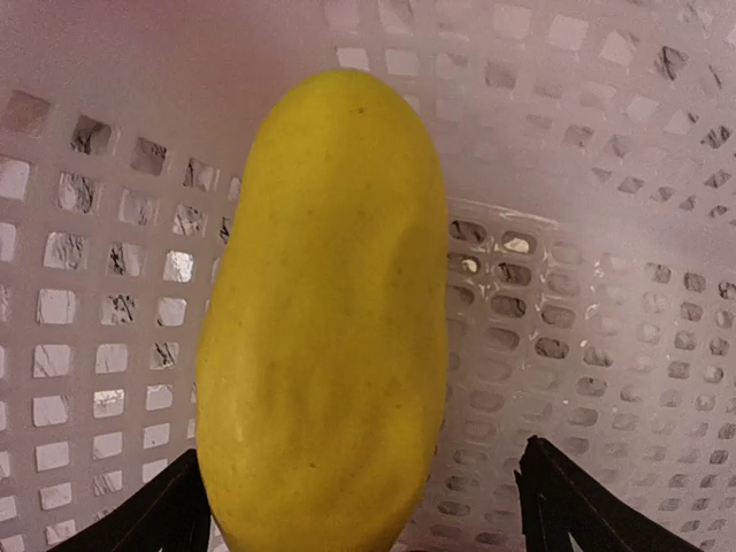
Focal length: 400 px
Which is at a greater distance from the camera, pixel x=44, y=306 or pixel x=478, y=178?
I'd go with pixel x=44, y=306.
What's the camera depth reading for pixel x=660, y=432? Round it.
Approximately 4 inches.
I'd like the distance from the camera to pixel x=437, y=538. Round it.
Pixel x=437, y=538 sits about 4 inches away.
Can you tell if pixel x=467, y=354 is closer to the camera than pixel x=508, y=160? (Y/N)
N
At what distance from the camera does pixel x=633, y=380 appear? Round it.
4 inches.
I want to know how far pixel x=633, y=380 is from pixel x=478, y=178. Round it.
3 inches
